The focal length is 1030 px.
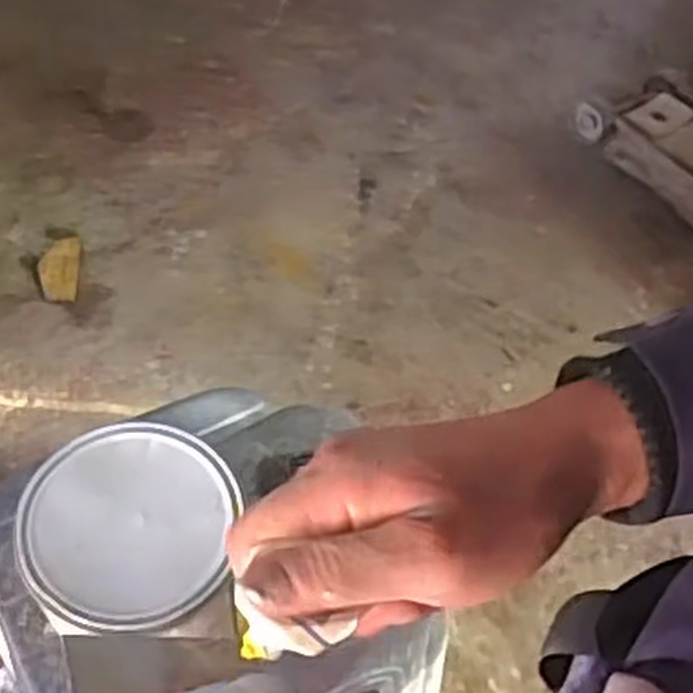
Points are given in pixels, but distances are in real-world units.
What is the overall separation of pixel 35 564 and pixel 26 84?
156.0cm

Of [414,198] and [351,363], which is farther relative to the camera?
[414,198]

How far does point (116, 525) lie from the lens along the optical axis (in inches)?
26.83

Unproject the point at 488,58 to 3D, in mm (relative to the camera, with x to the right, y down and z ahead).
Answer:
(267, -549, 2086)

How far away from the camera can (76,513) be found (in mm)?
683

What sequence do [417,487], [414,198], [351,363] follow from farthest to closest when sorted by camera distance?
[414,198]
[351,363]
[417,487]

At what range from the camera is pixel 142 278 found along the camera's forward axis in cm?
177.9

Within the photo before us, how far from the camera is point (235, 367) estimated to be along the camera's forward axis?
5.497 ft

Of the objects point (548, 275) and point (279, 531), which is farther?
point (548, 275)

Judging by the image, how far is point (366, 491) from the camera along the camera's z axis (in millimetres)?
367

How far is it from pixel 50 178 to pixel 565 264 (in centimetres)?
94.2

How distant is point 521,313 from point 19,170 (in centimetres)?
96.5

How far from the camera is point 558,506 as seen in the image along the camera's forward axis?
0.372m

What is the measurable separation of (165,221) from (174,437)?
118.1cm

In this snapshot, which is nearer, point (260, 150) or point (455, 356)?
point (455, 356)

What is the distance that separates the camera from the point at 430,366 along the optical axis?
5.667 feet

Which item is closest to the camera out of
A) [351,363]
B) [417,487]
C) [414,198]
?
[417,487]

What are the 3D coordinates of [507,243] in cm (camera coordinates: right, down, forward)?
(27.2, -17.3, 183.5)

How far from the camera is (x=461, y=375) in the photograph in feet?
5.675

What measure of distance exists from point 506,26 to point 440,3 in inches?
5.48

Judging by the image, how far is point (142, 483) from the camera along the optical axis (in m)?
0.696

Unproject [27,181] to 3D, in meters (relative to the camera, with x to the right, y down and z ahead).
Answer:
(-0.604, -0.309, 1.933)

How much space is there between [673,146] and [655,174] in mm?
57
